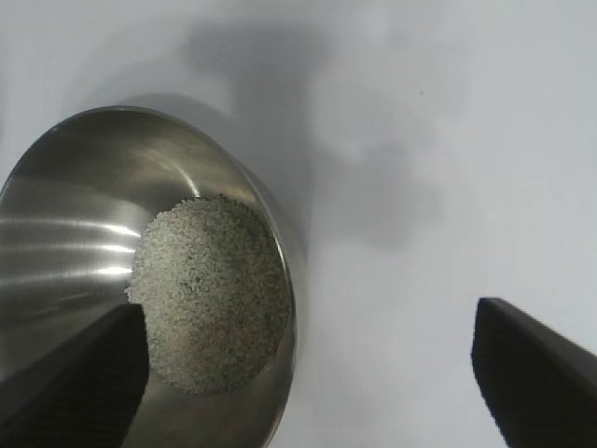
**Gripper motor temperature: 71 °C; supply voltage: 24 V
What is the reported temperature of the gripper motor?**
71 °C

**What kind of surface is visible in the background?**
It is a plain, smooth, pale grey or white surface.

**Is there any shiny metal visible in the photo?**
Yes, there is.

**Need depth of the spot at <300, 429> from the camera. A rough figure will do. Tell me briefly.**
About 28cm from the camera.

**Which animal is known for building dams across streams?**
The beaver.

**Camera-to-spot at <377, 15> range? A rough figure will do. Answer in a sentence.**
It's about 28cm away.

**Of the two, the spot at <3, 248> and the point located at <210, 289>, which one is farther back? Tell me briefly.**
Farther: the point located at <210, 289>

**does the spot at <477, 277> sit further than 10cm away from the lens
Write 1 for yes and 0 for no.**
1

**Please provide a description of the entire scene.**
A shiny metal vessel with pale, grainy material inside it is on the left side of the view. Two dark, rounded gripper fingers appear at the lower edges, and the rest of the view is a mostly empty, pale surface with soft shadows.

